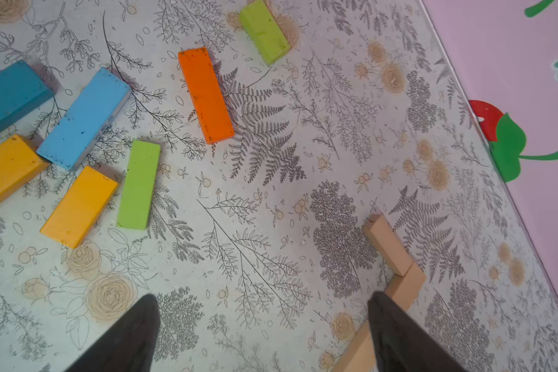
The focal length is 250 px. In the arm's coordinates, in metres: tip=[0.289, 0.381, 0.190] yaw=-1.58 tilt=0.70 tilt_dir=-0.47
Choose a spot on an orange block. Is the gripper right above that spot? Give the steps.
Orange block: pixel (205, 95)
Spot straight below the gripper: (204, 246)
Offset right in the picture: about -0.006 m
Offset up in the picture: about 0.141 m
Picture right, in the arm's axes = (cos(yaw), sin(yaw)) = (cos(-1.58), sin(-1.58)) = (-0.009, -1.000)
Picture up, in the arm's axes = (-sin(yaw), cos(yaw)) = (1.000, -0.009)
Move = offset right * picture right + offset up * picture up = -0.006 * (-0.009, -1.000) + 0.141 * (1.000, -0.009) = (0.141, 0.005) m
New position = tip + move = (0.289, 0.381) + (0.141, 0.005) = (0.430, 0.386) m
Length of the move = sqrt(0.141^2 + 0.005^2) = 0.141 m
Lined up (within 0.02 m)? 0.141 >= 0.02, so no
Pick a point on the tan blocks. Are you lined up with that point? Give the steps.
Tan blocks: pixel (392, 247)
Spot straight below the gripper: (204, 246)
Offset right in the picture: about 0.229 m
Offset up in the picture: about -0.008 m
Picture right, in the arm's axes = (cos(yaw), sin(yaw)) = (cos(-1.58), sin(-1.58)) = (-0.009, -1.000)
Picture up, in the arm's axes = (-sin(yaw), cos(yaw)) = (1.000, -0.009)
Move = offset right * picture right + offset up * picture up = 0.229 * (-0.009, -1.000) + (-0.008) * (1.000, -0.009) = (-0.010, -0.229) m
New position = tip + move = (0.289, 0.381) + (-0.010, -0.229) = (0.279, 0.152) m
Length of the move = sqrt((-0.010)^2 + (-0.229)^2) = 0.229 m
Lined up (within 0.02 m)? 0.229 >= 0.02, so no
